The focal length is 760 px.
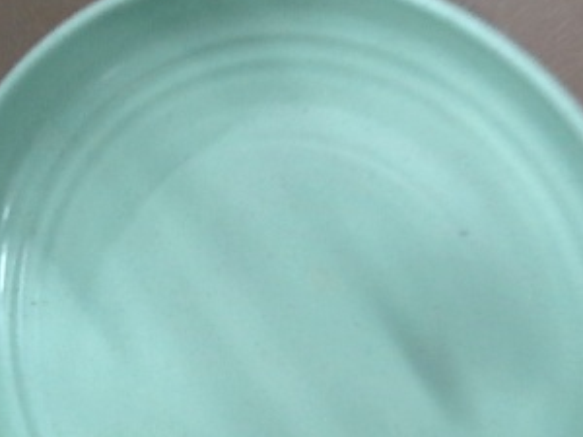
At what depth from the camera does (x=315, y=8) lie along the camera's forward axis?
0.593 feet

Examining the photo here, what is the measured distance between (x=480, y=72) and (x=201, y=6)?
70 millimetres

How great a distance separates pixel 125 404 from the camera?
0.220m

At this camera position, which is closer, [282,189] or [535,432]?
[535,432]

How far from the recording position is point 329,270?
196mm

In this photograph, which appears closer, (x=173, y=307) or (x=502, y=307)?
(x=502, y=307)

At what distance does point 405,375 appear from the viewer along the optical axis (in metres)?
0.191

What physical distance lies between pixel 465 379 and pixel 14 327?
13.1 centimetres

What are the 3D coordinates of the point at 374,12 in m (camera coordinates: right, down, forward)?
(0.019, -0.047, 0.174)

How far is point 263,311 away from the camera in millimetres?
204

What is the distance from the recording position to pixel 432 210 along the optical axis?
7.29 inches

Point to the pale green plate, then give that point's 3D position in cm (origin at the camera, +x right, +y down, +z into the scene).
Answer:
(306, 175), at (0.4, -1.1, 19.7)

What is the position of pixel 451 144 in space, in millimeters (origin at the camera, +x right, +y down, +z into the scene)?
(39, -18, 180)

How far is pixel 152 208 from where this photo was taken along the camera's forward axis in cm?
21.3

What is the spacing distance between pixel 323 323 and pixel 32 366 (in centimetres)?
9.1

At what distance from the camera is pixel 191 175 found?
0.208 meters

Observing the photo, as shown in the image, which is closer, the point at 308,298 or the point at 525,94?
the point at 525,94

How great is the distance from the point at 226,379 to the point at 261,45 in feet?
0.295
